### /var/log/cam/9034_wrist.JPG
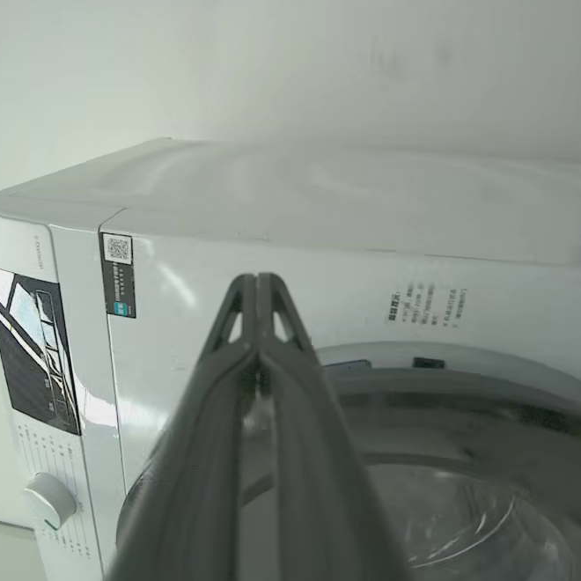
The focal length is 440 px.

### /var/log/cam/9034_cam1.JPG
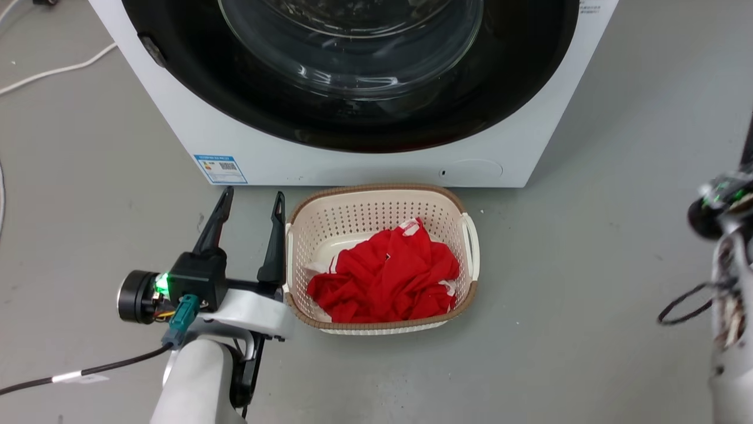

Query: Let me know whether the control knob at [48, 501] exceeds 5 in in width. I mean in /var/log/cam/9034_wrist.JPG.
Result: no
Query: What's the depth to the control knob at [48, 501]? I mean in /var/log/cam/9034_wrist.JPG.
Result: About 16.7 in.
